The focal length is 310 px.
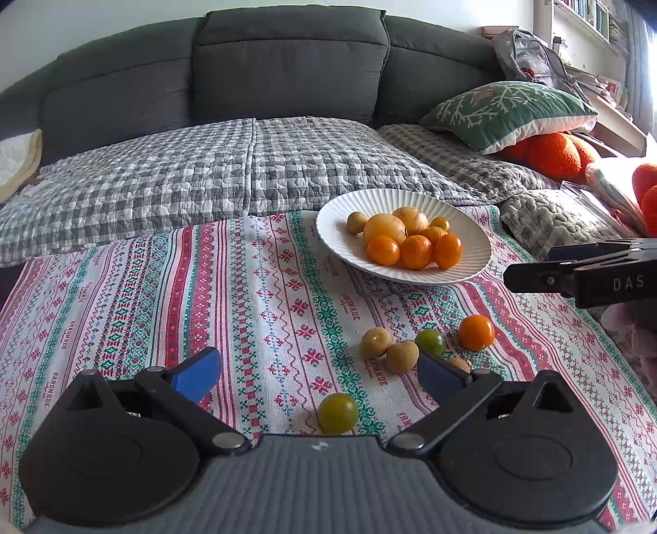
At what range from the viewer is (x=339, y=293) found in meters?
0.313

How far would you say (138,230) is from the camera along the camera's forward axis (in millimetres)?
375

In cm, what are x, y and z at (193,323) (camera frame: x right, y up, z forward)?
(-11.5, -3.8, 26.3)

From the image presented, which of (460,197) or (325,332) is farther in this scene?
(460,197)

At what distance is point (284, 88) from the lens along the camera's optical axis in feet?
2.415

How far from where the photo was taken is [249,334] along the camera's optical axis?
0.845 feet

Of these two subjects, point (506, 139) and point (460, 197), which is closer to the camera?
point (460, 197)

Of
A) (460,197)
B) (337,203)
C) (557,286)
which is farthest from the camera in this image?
(460,197)

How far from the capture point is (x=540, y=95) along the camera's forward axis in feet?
1.443

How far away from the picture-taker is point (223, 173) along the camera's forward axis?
0.410 metres

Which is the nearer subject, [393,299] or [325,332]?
[325,332]

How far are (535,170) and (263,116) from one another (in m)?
0.722

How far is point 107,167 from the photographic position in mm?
480

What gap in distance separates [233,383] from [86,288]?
0.245 metres

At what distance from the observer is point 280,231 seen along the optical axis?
39.2cm

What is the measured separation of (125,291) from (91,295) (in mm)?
50

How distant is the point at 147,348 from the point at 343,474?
0.835ft

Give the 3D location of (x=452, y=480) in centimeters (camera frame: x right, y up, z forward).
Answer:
(2.5, -3.8, 4.5)

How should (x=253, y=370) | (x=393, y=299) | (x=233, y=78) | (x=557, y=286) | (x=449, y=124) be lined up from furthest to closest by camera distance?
1. (x=233, y=78)
2. (x=449, y=124)
3. (x=393, y=299)
4. (x=253, y=370)
5. (x=557, y=286)

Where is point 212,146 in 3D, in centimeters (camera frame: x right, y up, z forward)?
(-20.3, 25.6, 51.7)

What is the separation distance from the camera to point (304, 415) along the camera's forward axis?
0.206 metres

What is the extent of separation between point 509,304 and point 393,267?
5.65 inches

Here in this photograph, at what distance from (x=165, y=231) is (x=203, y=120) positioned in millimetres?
574
